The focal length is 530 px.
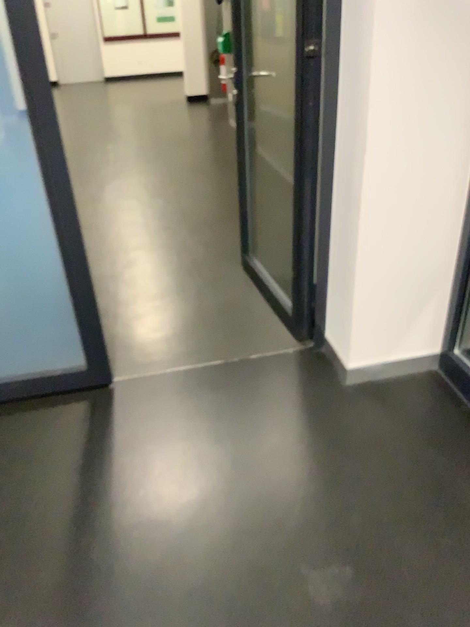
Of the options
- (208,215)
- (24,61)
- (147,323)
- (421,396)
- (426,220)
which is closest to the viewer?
(24,61)

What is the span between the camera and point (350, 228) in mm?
1869

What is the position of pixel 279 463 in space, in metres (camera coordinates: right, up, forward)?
(0.15, -0.53, 1.80)

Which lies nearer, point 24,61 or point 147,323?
point 24,61

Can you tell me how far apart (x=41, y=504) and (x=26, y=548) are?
0.51ft

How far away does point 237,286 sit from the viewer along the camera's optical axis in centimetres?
296

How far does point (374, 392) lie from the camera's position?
2.11 meters

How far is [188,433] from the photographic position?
1.95m

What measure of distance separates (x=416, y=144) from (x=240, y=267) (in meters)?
1.58

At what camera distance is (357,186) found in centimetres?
178

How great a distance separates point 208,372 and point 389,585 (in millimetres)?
1118

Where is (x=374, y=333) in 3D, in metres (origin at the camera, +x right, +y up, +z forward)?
(0.55, -0.10, 2.07)

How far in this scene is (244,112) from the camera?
2736mm

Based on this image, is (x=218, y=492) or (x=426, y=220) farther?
(x=426, y=220)

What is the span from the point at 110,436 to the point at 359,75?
4.91 ft

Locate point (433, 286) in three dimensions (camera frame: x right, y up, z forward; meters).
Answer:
(0.77, 0.08, 2.04)

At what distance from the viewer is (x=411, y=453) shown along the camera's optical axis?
1.80 metres

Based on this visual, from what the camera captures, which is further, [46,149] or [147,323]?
[147,323]

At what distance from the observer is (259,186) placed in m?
4.27

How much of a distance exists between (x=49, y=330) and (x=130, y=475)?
0.84 m

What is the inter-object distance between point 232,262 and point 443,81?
1.78 m

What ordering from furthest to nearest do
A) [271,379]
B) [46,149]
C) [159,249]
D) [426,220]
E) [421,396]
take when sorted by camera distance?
1. [159,249]
2. [271,379]
3. [421,396]
4. [426,220]
5. [46,149]

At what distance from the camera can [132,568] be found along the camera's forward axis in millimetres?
1491
